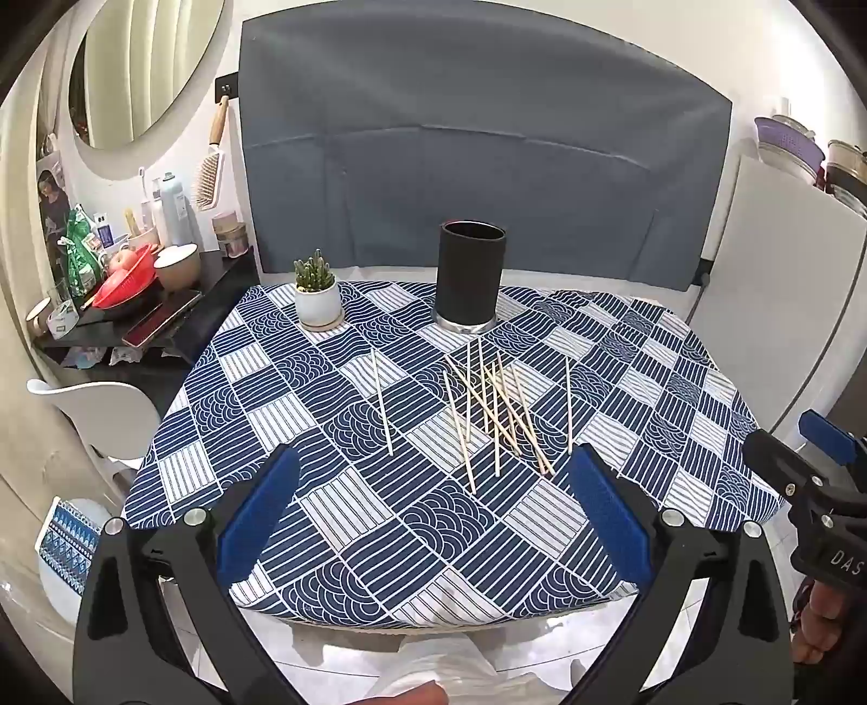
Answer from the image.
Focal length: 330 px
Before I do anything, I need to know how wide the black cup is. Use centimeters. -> 10
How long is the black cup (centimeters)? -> 19
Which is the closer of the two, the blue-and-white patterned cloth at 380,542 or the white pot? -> blue-and-white patterned cloth
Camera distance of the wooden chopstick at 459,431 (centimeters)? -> 39
